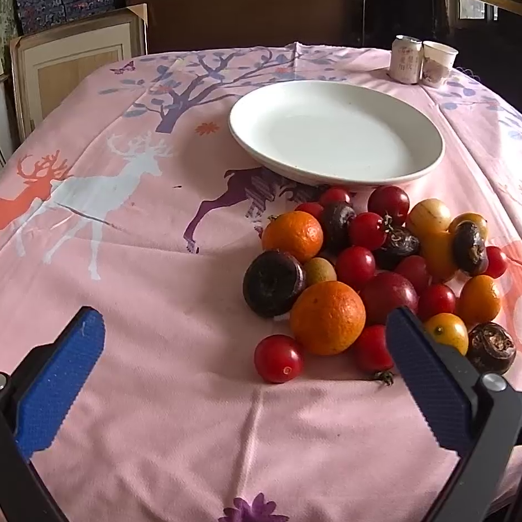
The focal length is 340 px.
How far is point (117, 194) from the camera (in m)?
0.341
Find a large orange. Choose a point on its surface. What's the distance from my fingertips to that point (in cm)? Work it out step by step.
Where the fingertips would meet: pixel (243, 304), depth ≈ 13.1 cm
Large orange: pixel (327, 316), depth ≈ 18.5 cm
Forward = object depth − fingertip depth = 18.5 − 13.1 = 5.4 cm
Right of the fingertips ≈ 4.8 cm
Down from the fingertips ≈ 2.3 cm
Total distance = √(forward² + right² + down²) = √(5.4² + 4.8² + 2.3²) = 7.6 cm
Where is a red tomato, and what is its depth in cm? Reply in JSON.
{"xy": [278, 359], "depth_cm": 18.2}
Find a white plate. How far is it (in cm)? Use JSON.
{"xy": [315, 133], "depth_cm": 41.4}
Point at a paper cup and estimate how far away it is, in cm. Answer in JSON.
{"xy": [439, 57], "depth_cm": 53.3}
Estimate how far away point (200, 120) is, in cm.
46.5
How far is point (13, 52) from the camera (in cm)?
114.5
